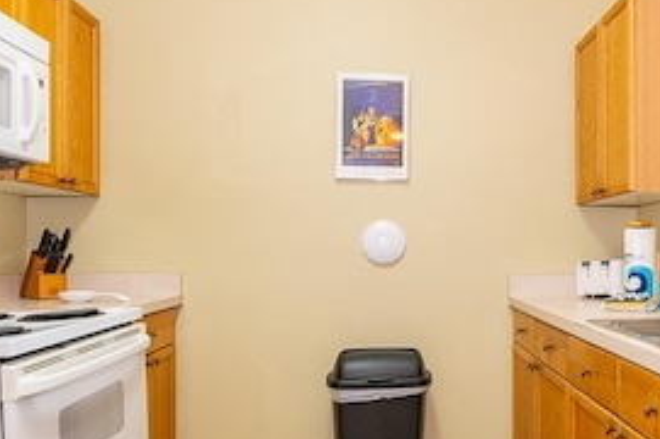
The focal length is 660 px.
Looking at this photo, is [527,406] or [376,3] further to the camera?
[376,3]

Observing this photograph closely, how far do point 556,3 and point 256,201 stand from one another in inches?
67.5

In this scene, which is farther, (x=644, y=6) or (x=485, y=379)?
(x=485, y=379)

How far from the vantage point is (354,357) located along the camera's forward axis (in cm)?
284

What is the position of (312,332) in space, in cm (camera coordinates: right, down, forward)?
(-5, 53, 313)

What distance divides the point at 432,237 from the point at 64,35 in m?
1.70

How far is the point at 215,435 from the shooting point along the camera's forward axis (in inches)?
124

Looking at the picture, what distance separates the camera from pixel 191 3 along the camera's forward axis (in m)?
3.27

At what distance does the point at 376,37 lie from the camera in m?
3.17

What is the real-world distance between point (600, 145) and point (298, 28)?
1493 millimetres

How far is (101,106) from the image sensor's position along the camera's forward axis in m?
3.27

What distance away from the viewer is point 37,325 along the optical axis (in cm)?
204

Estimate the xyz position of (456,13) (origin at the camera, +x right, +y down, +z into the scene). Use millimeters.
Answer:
(622, -981, 3135)

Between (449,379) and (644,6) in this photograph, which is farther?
(449,379)

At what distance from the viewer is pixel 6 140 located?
2231 millimetres

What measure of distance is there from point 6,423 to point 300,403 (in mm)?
1575

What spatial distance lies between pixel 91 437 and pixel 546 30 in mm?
2523

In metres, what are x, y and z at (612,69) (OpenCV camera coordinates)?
(1.15, -0.61, 2.52)

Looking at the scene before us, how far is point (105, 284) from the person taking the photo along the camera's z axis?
10.5 feet

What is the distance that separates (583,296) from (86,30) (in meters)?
2.44

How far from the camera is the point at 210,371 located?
10.4ft
